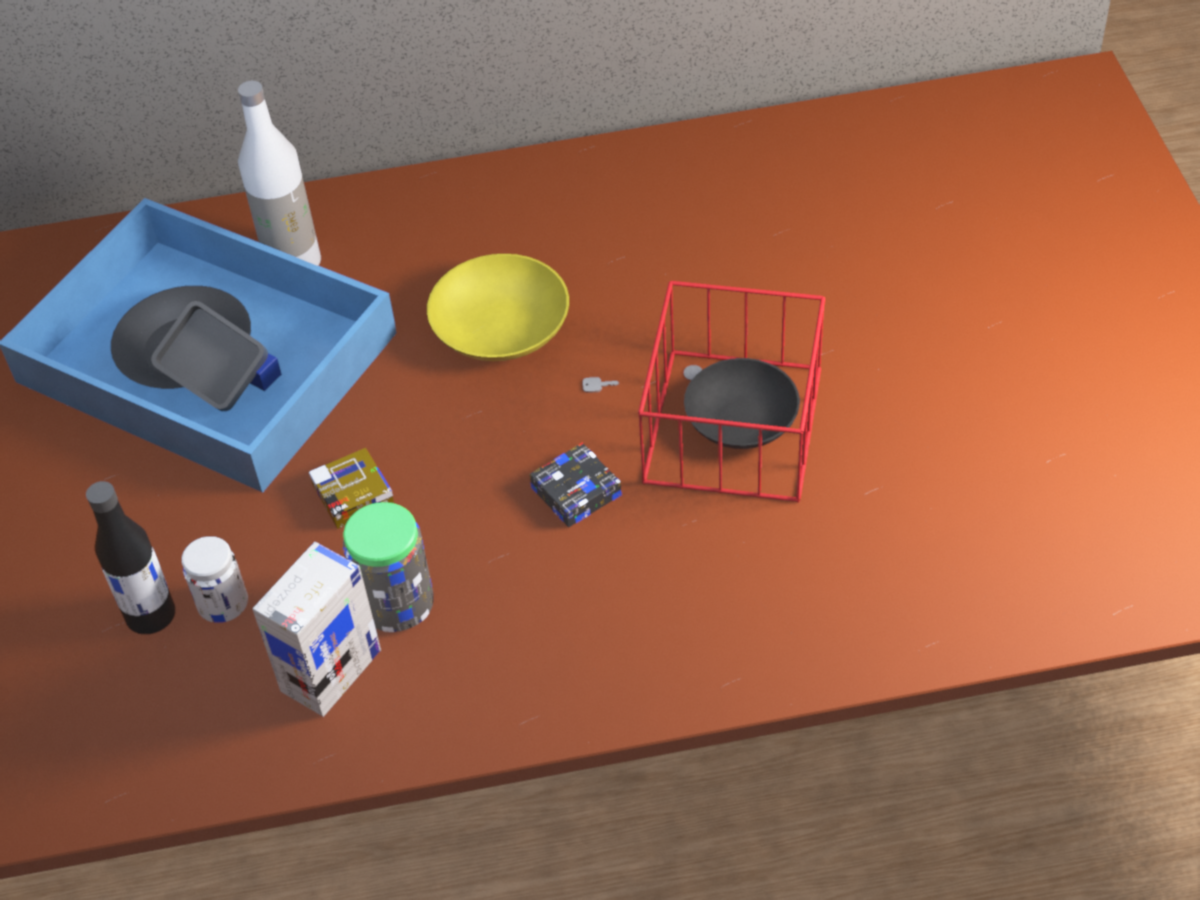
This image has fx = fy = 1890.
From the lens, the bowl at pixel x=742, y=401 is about 2.38 m away.
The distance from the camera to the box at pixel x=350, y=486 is 2.29 m.
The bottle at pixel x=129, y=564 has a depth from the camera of 2.10 m.
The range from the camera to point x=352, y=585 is 2.05 m.
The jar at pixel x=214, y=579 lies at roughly 2.14 m from the camera.
